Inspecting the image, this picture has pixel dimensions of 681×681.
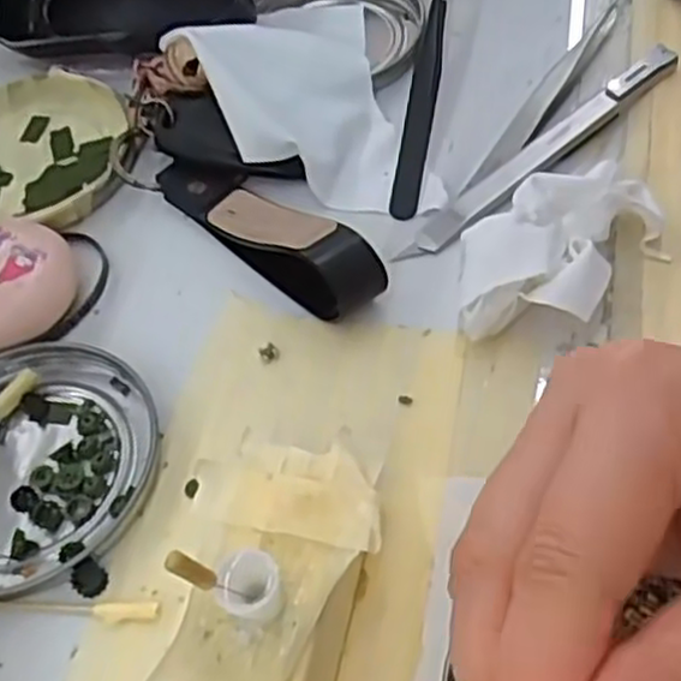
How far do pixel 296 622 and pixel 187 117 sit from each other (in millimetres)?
196

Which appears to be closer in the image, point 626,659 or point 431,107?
point 626,659

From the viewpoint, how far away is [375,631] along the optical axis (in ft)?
0.764

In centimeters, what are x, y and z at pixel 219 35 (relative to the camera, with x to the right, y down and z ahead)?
(-4.5, -11.8, 33.6)

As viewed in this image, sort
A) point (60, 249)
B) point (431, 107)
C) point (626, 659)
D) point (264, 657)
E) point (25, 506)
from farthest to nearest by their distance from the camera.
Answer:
1. point (431, 107)
2. point (60, 249)
3. point (25, 506)
4. point (264, 657)
5. point (626, 659)

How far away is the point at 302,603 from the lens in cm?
20.9

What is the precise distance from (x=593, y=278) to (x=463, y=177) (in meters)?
0.074

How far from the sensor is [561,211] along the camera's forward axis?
280 mm

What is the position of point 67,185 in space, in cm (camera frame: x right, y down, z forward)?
(-10.1, -5.9, 34.2)

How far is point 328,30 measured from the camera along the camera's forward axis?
1.161ft

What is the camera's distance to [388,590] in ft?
0.781

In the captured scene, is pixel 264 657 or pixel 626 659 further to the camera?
pixel 264 657

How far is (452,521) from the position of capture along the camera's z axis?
245 mm

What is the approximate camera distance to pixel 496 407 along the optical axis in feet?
0.864

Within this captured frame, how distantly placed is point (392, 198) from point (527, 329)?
0.075 metres

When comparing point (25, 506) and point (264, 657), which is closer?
point (264, 657)

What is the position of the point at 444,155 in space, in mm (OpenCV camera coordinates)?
(40, -70, 321)

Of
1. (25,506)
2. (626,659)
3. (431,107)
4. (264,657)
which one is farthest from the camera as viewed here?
(431,107)

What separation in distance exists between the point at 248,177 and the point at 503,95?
0.361 feet

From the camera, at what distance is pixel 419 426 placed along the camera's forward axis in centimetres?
26.4

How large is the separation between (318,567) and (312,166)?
0.154 m

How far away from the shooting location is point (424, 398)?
0.270 m

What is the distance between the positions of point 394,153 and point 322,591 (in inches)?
6.98
